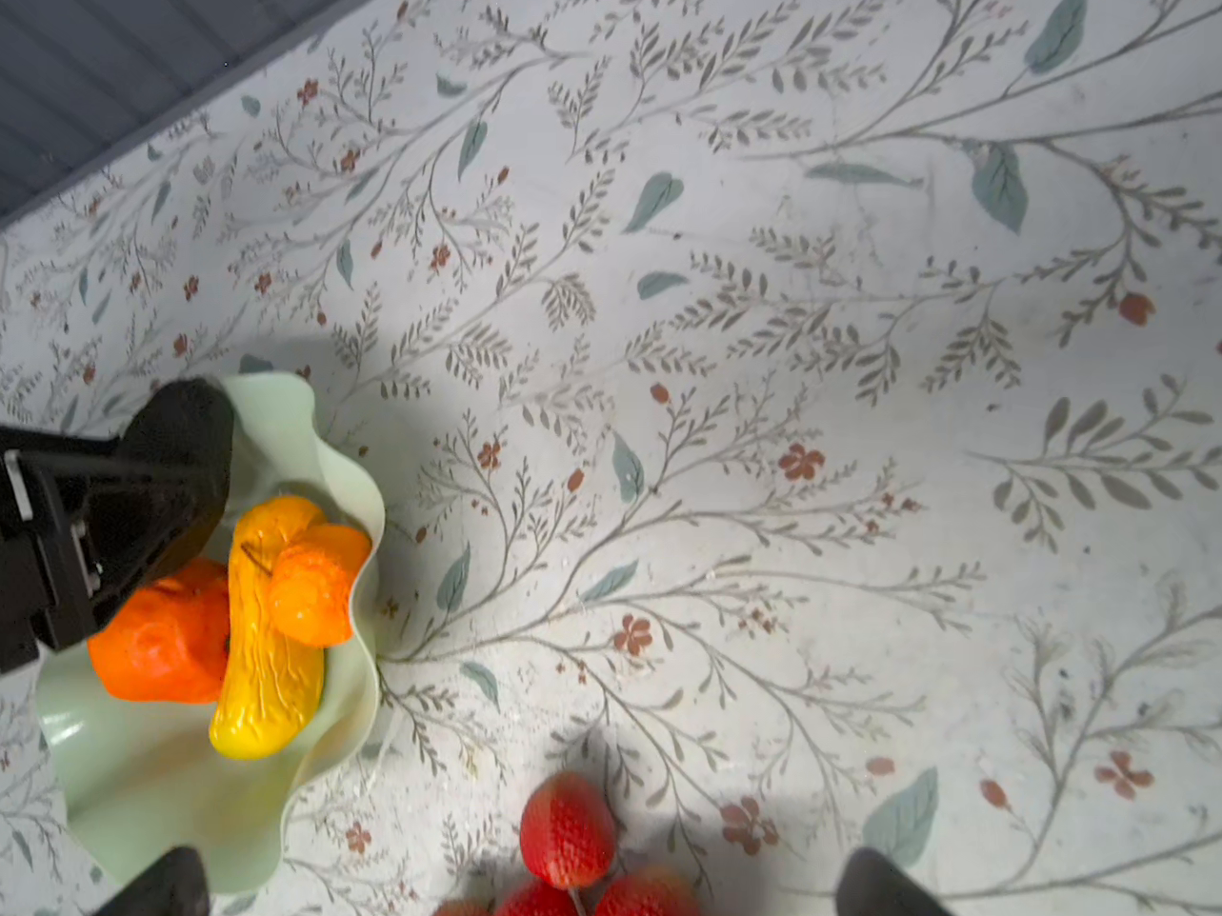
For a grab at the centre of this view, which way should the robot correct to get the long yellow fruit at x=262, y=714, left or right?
left
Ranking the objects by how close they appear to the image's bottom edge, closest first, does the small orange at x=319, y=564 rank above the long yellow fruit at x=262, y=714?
no
